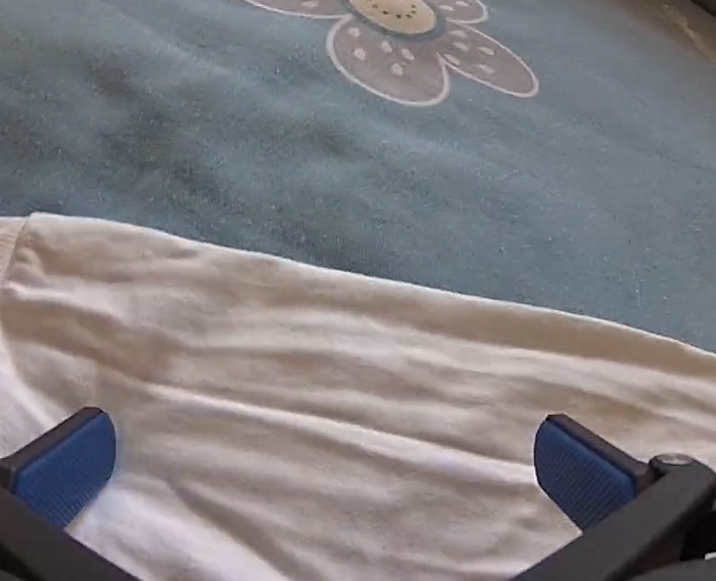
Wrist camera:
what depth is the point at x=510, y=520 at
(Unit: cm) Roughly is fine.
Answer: 16 centimetres.
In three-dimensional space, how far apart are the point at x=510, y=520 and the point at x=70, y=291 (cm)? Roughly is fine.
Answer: 13 centimetres.
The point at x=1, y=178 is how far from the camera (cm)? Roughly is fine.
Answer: 18 centimetres.
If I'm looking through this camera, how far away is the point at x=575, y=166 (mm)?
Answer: 284 millimetres.
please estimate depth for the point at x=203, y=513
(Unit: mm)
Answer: 138 millimetres.
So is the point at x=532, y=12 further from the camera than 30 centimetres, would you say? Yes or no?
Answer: Yes.
